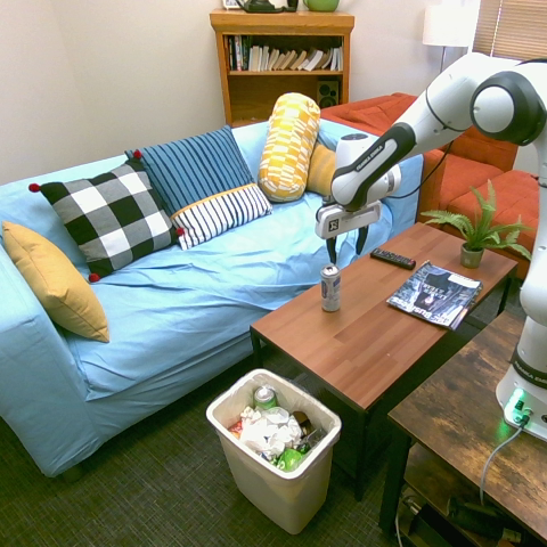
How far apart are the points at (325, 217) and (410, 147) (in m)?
0.33
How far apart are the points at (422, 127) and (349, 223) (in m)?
0.39
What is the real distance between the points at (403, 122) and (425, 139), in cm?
5.3
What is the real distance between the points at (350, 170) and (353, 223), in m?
0.26
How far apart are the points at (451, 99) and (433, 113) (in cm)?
4.5
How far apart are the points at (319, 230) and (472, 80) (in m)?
0.53
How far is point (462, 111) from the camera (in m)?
0.80
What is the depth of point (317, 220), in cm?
114.8
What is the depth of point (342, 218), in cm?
116.5
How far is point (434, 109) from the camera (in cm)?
81.9
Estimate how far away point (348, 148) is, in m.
1.05
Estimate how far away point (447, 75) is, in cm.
78.9
